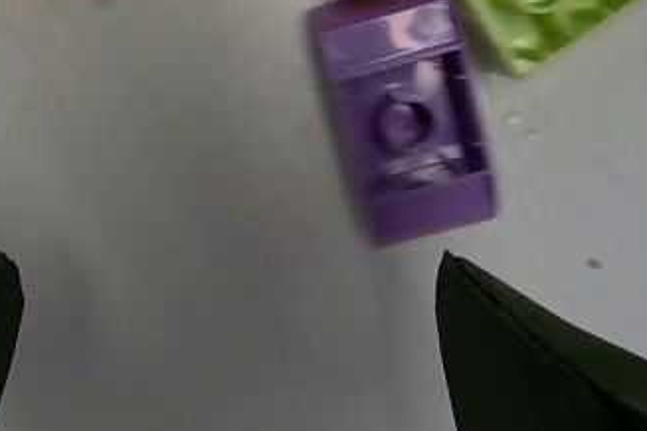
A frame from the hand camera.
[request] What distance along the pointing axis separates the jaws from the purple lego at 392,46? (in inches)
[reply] 2.2
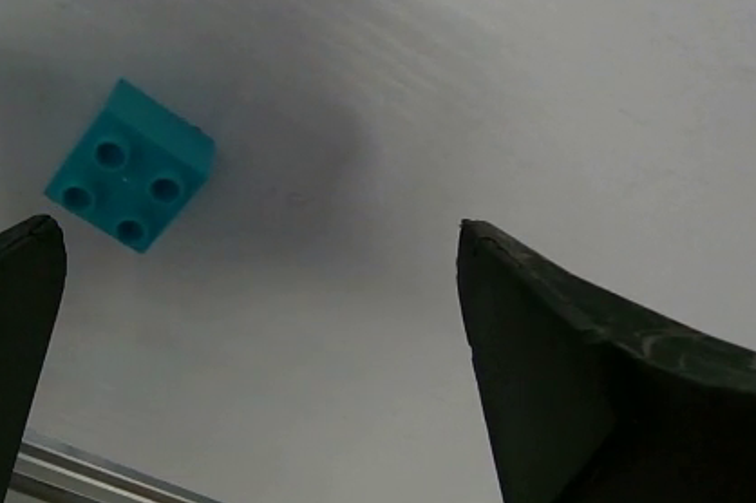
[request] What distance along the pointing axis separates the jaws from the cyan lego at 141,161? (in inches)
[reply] 1.1
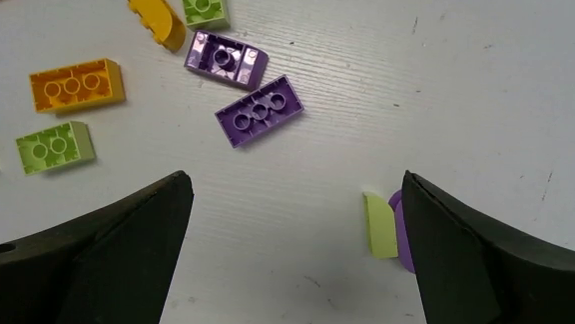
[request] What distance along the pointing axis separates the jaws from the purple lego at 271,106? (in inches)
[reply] 5.2
